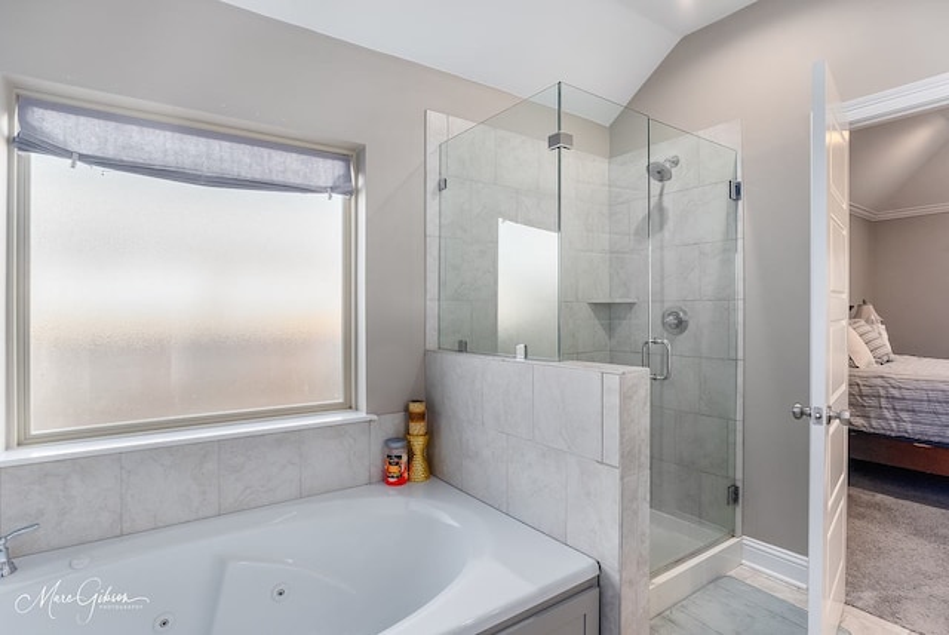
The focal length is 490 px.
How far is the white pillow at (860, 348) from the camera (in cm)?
384.5
